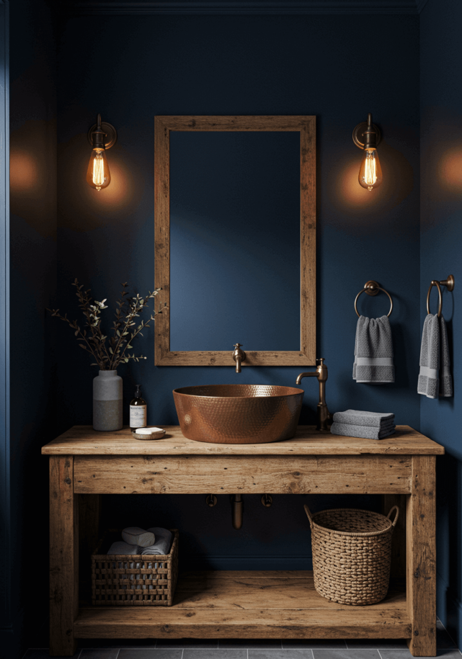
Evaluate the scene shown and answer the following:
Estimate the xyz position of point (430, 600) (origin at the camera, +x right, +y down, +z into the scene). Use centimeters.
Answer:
(70, 96, 187)

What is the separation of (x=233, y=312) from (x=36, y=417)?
0.92 meters

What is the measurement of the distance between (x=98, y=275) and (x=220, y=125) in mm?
853

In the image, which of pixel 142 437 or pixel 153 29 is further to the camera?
pixel 153 29

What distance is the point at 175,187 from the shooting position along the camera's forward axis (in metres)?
2.34

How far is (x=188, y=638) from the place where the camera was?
6.50 ft

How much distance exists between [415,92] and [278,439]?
164 cm

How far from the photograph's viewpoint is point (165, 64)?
7.68 ft

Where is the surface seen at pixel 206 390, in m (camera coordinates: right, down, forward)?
(-0.10, 0.26, 2.24)

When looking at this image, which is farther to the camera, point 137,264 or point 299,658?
point 137,264

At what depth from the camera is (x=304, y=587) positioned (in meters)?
2.14

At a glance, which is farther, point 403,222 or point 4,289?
point 403,222

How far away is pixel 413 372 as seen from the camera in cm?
236

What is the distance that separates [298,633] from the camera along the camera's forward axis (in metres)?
1.89

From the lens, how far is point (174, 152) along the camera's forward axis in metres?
2.34

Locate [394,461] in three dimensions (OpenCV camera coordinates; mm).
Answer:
(580, 467, 1878)

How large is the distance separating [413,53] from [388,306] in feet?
3.69

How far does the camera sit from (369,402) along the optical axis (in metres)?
2.35

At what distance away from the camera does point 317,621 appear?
1894 millimetres

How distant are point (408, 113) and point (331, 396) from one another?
1.30 metres

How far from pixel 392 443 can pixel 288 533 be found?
0.73 m
